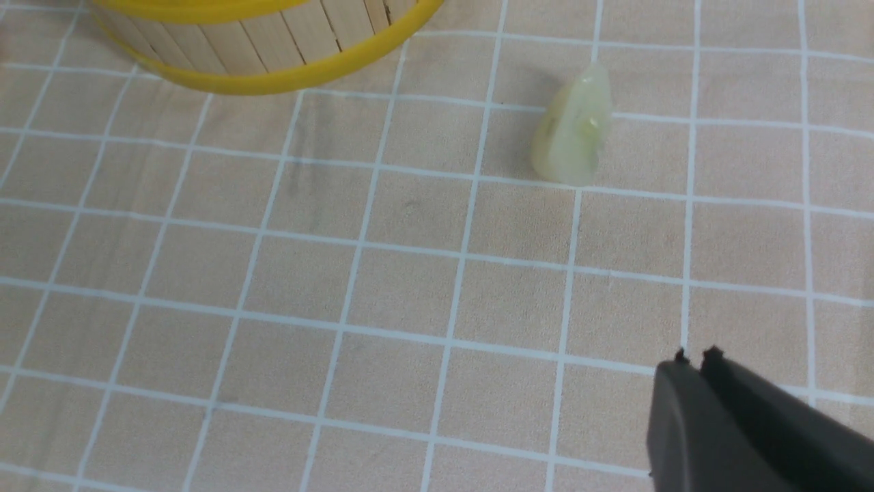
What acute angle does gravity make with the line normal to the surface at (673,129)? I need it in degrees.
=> 0°
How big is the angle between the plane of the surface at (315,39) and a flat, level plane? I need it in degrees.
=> 89°
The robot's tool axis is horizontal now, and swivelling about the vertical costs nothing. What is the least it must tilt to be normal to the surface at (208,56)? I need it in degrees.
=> 0°
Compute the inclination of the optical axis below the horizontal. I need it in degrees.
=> 68°
